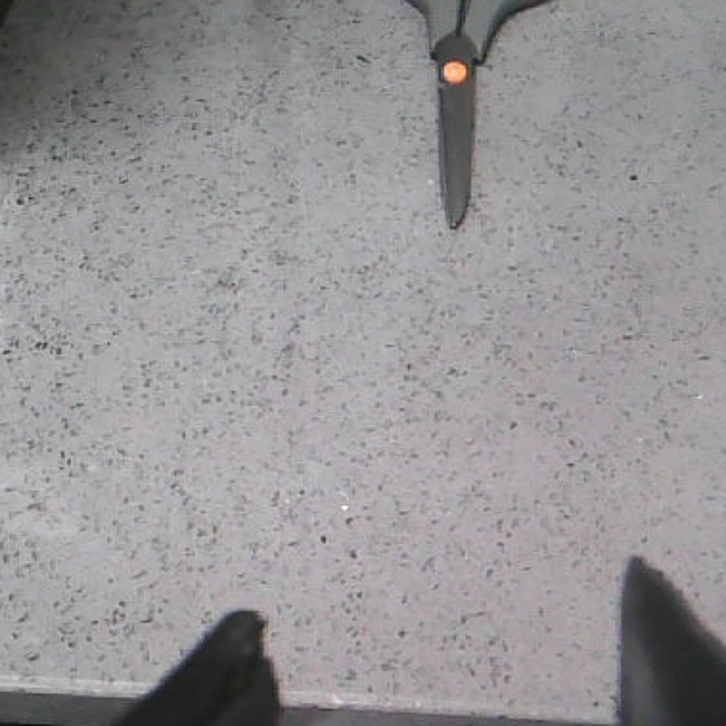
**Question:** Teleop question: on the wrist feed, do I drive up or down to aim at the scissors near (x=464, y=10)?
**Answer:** up

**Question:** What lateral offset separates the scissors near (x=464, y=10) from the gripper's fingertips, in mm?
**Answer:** right 7

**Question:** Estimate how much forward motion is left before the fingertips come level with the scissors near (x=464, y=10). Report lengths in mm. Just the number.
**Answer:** 354

